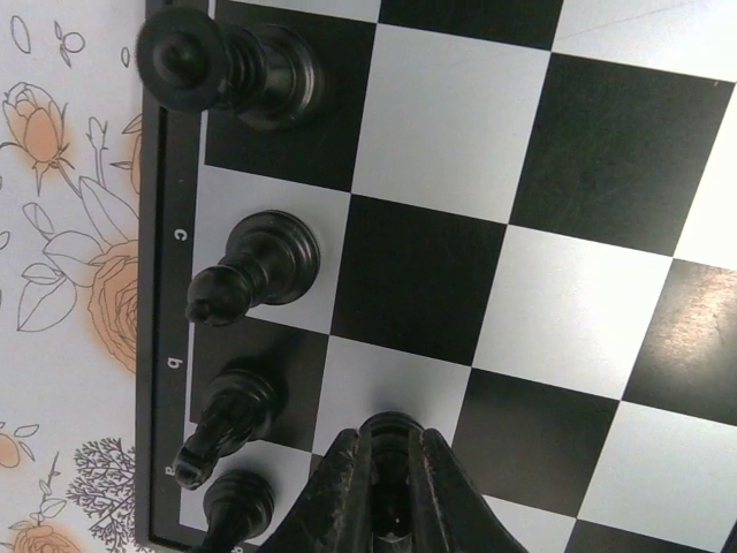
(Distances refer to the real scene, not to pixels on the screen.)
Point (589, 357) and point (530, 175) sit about 4 cm from each other.
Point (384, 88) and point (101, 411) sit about 13 cm from each other.
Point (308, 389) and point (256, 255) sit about 4 cm from each other.
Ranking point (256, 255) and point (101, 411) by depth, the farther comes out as point (101, 411).
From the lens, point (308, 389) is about 12 cm away.
